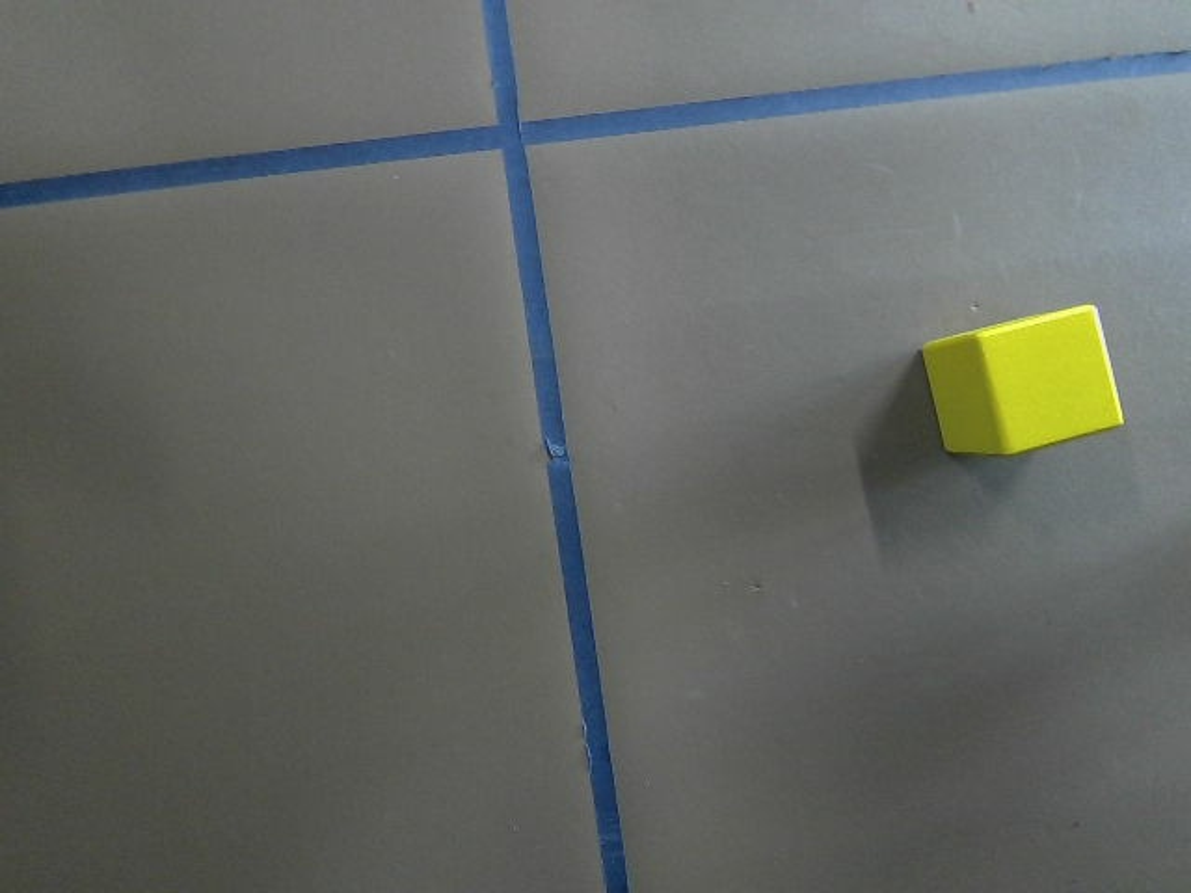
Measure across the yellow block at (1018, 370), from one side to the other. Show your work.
True size ≈ 4.8 cm
Edge pixels: (1006, 322), (1038, 447)
Size in pixels = √((1038 − 1006)² + (447 − 322)²) = 129 px
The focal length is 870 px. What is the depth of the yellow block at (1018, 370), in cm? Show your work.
Depth = focal length × true size ÷ size in pixels = 870 × 4.8 ÷ 129 = 32.4 cm
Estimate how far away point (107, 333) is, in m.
0.34
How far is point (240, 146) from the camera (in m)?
0.34
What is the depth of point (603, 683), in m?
0.36
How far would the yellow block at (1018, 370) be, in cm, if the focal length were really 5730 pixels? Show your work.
Depth = focal length × true size ÷ size in pixels = 5730 × 4.8 ÷ 129 = 213.2 cm
